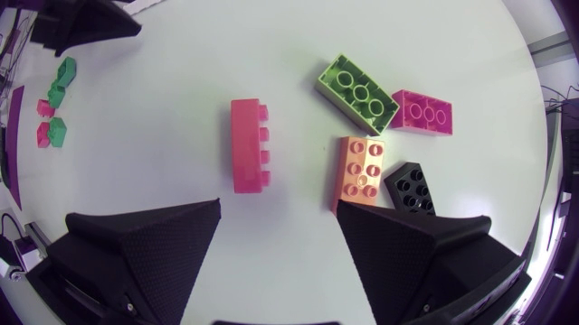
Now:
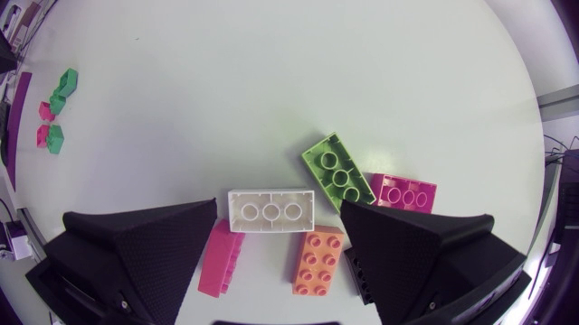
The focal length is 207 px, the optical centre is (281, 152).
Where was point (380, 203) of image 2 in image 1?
[404, 120]
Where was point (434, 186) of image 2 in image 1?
[449, 105]
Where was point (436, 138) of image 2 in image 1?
[442, 67]
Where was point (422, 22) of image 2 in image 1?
out of view
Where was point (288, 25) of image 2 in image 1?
out of view
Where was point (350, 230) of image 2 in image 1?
on the gripper
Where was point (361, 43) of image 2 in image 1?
out of view
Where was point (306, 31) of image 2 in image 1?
out of view
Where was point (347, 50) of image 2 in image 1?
out of view
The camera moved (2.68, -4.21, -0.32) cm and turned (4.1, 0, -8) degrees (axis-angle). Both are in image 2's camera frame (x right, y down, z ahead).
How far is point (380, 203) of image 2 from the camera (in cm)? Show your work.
Same point in image 1: (404, 120)
Lens distortion: too large to triangulate
Depth by eye ≈ 14.9 cm
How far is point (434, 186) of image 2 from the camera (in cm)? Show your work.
Same point in image 1: (449, 105)
Lens distortion: too large to triangulate
Depth by eye ≈ 14.7 cm
